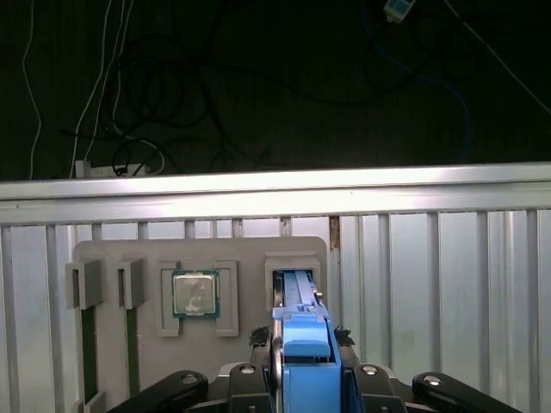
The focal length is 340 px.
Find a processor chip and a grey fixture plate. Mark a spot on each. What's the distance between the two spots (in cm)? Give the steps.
Processor chip: pixel (195, 292), depth ~ 26.2 cm
Grey fixture plate: pixel (111, 352), depth ~ 27.6 cm
Offset across the image ~ 9.0 cm
Depth offset = 27.6 - 26.2 = 1.4 cm
Distance = sqrt(offset across the image**2 + depth offset**2) = sqrt(9.0**2 + 1.4**2) = 9.1 cm
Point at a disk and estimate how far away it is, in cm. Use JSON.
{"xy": [303, 344], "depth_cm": 11.8}
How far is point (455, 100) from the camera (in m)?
1.076
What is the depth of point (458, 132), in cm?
108.2
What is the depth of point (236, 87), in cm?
109.7
